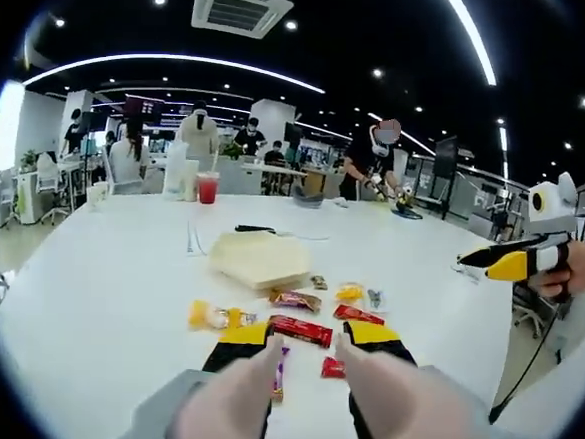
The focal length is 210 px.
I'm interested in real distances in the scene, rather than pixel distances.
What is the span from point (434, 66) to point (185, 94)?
6.157 m

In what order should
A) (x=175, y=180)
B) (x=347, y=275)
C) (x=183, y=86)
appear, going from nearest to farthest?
(x=347, y=275)
(x=175, y=180)
(x=183, y=86)

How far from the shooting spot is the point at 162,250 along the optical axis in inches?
16.23

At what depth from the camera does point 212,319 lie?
0.814 ft

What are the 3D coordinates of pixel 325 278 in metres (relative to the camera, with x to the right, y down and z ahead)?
(0.069, 0.124, 0.428)

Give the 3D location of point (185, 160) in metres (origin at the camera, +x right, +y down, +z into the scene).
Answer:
(-0.437, -0.240, 0.757)

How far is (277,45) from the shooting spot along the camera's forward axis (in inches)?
103.99

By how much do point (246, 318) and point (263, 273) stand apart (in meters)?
0.131

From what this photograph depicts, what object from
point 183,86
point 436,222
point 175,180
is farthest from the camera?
point 183,86

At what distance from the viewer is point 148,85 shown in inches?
140.10

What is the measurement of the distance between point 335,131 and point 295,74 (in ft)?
8.319

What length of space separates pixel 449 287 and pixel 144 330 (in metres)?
0.663

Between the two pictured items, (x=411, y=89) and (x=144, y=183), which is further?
(x=411, y=89)

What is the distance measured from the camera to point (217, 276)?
0.371 meters

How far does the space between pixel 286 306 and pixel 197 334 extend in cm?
15.1

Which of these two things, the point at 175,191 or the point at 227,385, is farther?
the point at 175,191

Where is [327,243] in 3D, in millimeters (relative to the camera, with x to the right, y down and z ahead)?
(104, 72, 623)

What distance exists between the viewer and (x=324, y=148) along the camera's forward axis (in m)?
5.860

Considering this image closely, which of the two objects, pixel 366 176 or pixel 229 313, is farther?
pixel 366 176

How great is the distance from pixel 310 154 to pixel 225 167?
465.2 centimetres

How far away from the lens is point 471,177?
13.814ft

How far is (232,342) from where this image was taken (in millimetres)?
81

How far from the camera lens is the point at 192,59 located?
255.2 cm
